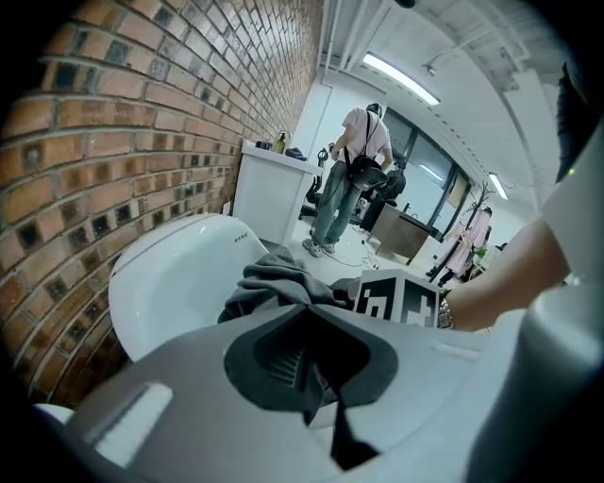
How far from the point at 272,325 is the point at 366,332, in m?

Somewhere around 0.054 m.

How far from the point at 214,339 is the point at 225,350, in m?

Somewhere around 0.012 m.

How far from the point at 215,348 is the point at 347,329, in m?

Somewhere around 0.070 m.

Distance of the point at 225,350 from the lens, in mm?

The depth is 51 mm.

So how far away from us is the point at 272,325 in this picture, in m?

Looks like 0.076 m.

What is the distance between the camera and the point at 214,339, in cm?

Maybe 5.8 cm.

